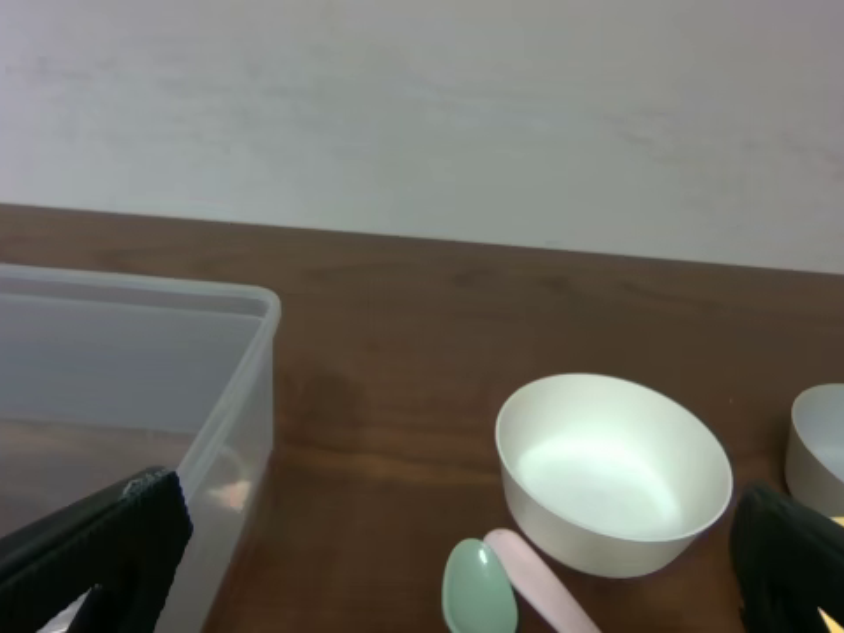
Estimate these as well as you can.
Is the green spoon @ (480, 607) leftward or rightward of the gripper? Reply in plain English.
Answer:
With the gripper as reference, the green spoon @ (480, 607) sits to the right.
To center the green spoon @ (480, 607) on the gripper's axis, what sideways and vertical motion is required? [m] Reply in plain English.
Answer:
In the gripper frame, pointing the fingers straight at the green spoon @ (480, 607) calls for a shift of 0.013 m right and 0.156 m down.
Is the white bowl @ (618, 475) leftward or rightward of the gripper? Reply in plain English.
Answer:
With the gripper as reference, the white bowl @ (618, 475) sits to the right.
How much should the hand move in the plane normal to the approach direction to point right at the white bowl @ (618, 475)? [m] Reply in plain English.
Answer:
The in-plane displacement from the gripper axis to the white bowl @ (618, 475) amounts to 0.098 m right and 0.157 m down.
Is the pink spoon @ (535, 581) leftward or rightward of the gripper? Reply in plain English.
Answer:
With the gripper as reference, the pink spoon @ (535, 581) sits to the right.
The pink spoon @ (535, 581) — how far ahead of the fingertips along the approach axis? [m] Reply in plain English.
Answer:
The approach depth from the fingertips to the pink spoon @ (535, 581) is about 0.122 m.
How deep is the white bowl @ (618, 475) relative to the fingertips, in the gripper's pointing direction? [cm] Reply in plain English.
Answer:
To be level with the white bowl @ (618, 475), the gripper must still advance 19.7 cm.
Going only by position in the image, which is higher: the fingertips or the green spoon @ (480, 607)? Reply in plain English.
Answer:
The fingertips are higher in the image.
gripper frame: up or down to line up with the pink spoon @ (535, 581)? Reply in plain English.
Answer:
To aim directly at the pink spoon @ (535, 581), the end effector must shift, in its own frame, down.
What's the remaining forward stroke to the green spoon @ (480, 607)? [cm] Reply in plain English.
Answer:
Along where the gripper points, the separation between its tips and the green spoon @ (480, 607) is 10.7 cm.
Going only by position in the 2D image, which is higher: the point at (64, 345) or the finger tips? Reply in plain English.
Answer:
The point at (64, 345) is higher in the 2D image.
